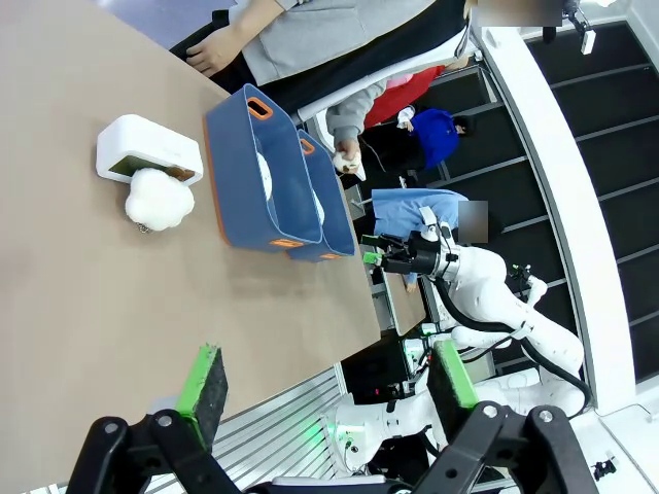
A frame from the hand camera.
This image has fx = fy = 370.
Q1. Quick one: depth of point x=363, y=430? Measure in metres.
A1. Roughly 0.961 metres.

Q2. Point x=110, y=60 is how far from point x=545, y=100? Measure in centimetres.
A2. Roughly 343.2 centimetres.

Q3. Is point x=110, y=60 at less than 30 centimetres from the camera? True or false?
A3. False.

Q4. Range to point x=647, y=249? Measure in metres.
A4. Roughly 2.409 metres.

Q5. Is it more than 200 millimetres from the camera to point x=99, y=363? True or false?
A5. True.

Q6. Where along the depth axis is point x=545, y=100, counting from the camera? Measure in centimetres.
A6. Roughly 276.5 centimetres.

